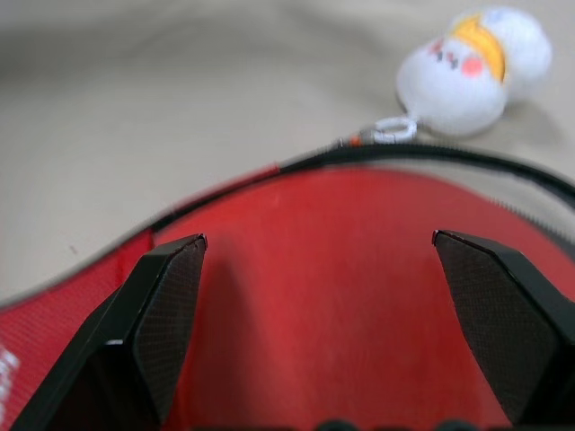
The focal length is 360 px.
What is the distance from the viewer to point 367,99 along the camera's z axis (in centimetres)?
19.6

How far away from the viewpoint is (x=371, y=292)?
0.352ft

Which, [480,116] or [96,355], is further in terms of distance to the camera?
[480,116]

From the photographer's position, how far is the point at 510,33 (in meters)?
0.161

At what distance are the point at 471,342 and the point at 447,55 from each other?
0.442 ft

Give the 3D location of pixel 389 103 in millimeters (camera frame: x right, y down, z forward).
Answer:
(58, -62, 195)

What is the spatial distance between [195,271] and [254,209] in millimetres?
31

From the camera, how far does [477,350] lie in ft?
0.264

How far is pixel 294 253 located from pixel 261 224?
0.014 meters

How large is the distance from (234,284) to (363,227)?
43mm

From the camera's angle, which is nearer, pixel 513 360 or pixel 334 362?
pixel 513 360

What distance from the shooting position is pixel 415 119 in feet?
0.578

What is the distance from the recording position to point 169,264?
0.076 meters

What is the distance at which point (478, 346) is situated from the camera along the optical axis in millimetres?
80

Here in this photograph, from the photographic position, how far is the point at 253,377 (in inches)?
3.57

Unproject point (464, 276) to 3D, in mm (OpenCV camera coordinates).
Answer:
(45, 15, 88)

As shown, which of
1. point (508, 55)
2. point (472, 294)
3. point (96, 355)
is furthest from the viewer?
point (508, 55)

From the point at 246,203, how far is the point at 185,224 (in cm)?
2.1

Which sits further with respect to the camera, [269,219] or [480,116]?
[480,116]

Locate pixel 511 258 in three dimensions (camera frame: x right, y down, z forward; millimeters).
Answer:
(49, 9, 75)

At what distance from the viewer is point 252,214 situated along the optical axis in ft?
0.376

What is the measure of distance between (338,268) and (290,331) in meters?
0.024

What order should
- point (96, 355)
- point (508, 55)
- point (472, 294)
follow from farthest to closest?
point (508, 55), point (472, 294), point (96, 355)
